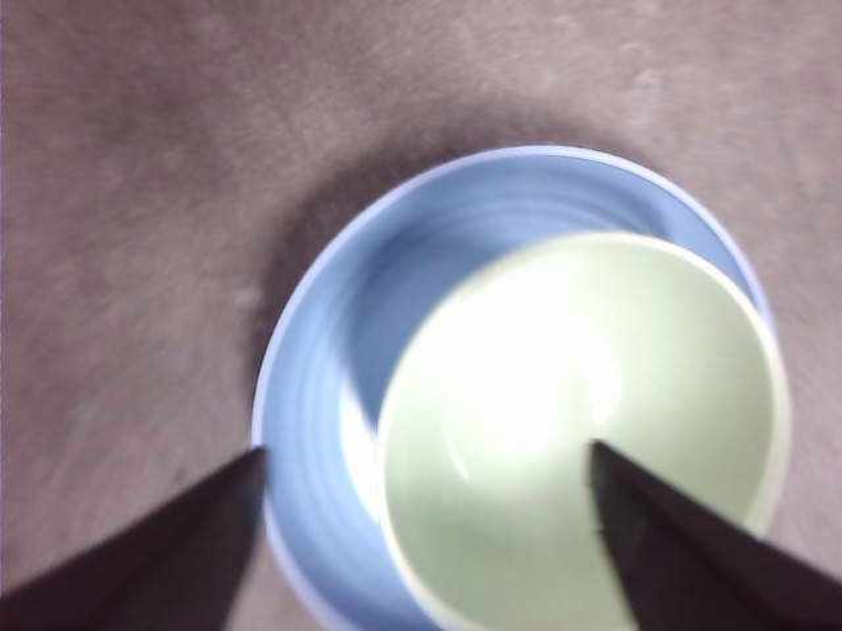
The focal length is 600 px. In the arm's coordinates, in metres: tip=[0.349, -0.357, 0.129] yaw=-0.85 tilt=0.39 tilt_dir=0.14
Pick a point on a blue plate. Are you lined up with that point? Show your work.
Blue plate: pixel (483, 204)
Going straight down, the gripper lands at: (396, 412)
Error right in the picture ≈ 0.039 m
Error up in the picture ≈ 0.067 m
Picture right, in the arm's axes = (cos(yaw), sin(yaw)) = (cos(-0.85), sin(-0.85)) = (0.660, -0.751)
Picture up, in the arm's axes = (-sin(yaw), cos(yaw)) = (0.751, 0.660)
Move = error right × picture right + error up × picture up = 0.039 × (0.660, -0.751) + 0.067 × (0.751, 0.660) = (0.076, 0.015) m
Target = tip + move = (0.349, -0.357) + (0.076, 0.015) = (0.425, -0.342) m
Distance to move = √(0.076² + 0.015²) = 0.077 m
Lined up (within 0.02 m)? 0.077 ≥ 0.02, so no
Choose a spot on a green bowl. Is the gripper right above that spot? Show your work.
Green bowl: pixel (615, 338)
Going straight down, the gripper lands at: (396, 412)
Error right in the picture ≈ 0.090 m
Error up in the picture ≈ 0.016 m
Picture right, in the arm's axes = (cos(yaw), sin(yaw)) = (cos(-0.85), sin(-0.85)) = (0.660, -0.751)
Picture up, in the arm's axes = (-sin(yaw), cos(yaw)) = (0.751, 0.660)
Move = error right × picture right + error up × picture up = 0.090 × (0.660, -0.751) + 0.016 × (0.751, 0.660) = (0.071, -0.057) m
Target = tip + move = (0.349, -0.357) + (0.071, -0.057) = (0.420, -0.414) m
Distance to move = √(0.071² + (-0.057)²) = 0.091 m
Lined up (within 0.02 m)? 0.091 ≥ 0.02, so no
